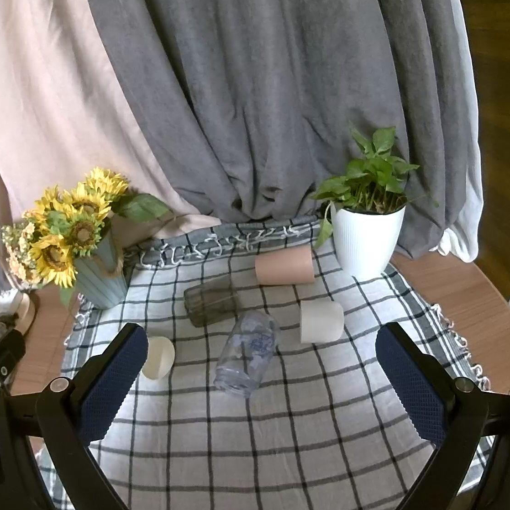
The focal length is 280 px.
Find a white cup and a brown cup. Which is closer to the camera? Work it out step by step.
White cup: at (321, 317), depth ≈ 39.8 cm
Brown cup: at (286, 265), depth ≈ 50.9 cm
Depths: 39.8 < 50.9
Answer: white cup
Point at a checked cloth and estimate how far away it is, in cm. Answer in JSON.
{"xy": [324, 442], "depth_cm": 29.1}
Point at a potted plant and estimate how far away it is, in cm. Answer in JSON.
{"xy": [367, 201], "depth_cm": 48.6}
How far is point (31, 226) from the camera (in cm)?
36.2
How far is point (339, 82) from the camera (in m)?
0.439
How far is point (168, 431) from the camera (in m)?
0.322
